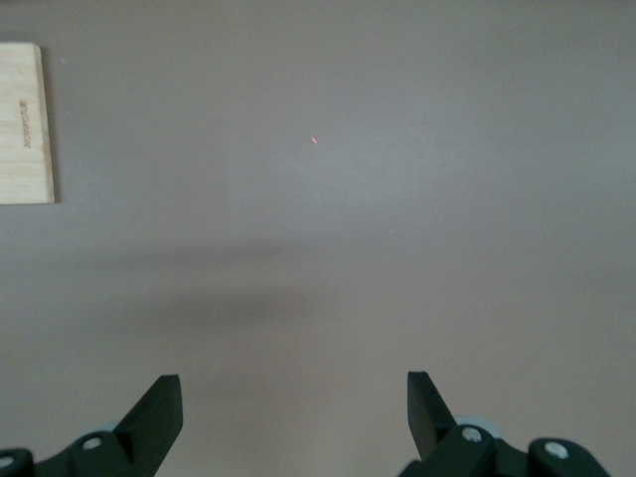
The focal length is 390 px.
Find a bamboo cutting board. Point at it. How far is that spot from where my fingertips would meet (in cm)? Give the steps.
Where the fingertips would meet: pixel (295, 380), depth ≈ 16.4 cm
Bamboo cutting board: pixel (25, 149), depth ≈ 58.9 cm
Forward = object depth - fingertip depth = 58.9 - 16.4 = 42.5 cm
Right of the fingertips ≈ -44.6 cm
Down from the fingertips ≈ -20.0 cm
Straight-line distance = √(forward² + right² + down²) = √(42.5² + (-44.6)² + (-20.0)²) = 64.8 cm
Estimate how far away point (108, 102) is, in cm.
60.0
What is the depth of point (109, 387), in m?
0.645
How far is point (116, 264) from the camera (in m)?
0.625
